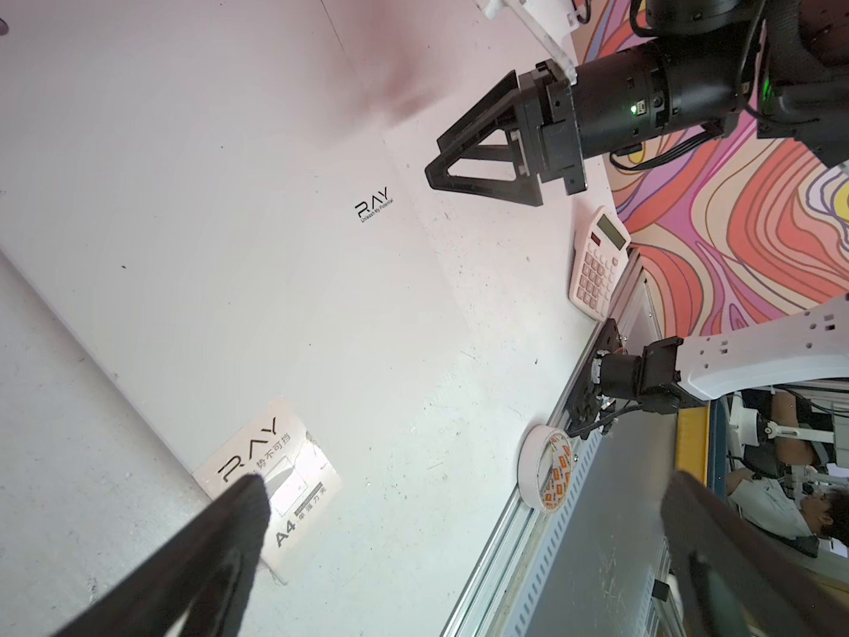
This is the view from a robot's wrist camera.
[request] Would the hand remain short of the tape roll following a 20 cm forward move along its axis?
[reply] Yes
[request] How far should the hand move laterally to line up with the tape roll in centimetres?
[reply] right: 10.8
